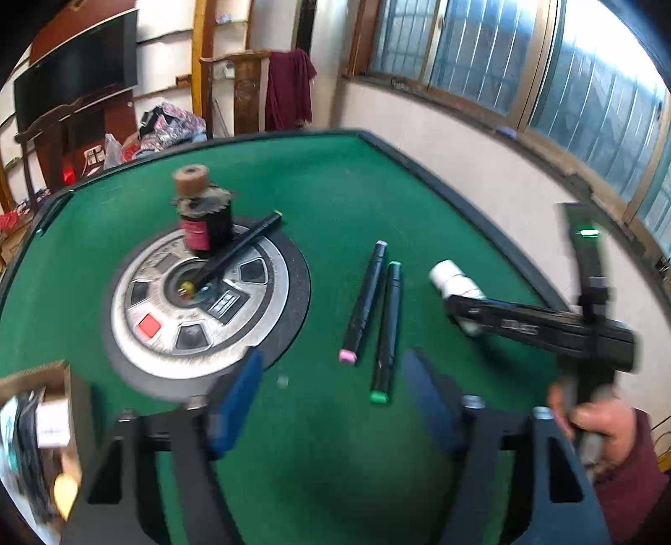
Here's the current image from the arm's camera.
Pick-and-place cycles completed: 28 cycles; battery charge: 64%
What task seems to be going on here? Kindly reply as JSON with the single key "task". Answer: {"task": "handling a white cylindrical object with a hand-held gripper over a green tabletop"}
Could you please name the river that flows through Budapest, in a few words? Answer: The Danube
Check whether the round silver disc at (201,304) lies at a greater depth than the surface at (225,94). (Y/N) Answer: N.
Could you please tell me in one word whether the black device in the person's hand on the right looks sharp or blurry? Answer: Blurry
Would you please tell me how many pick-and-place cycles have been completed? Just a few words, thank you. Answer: 28 cycles
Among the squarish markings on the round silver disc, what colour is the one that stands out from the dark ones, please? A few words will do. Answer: Bright orange-red
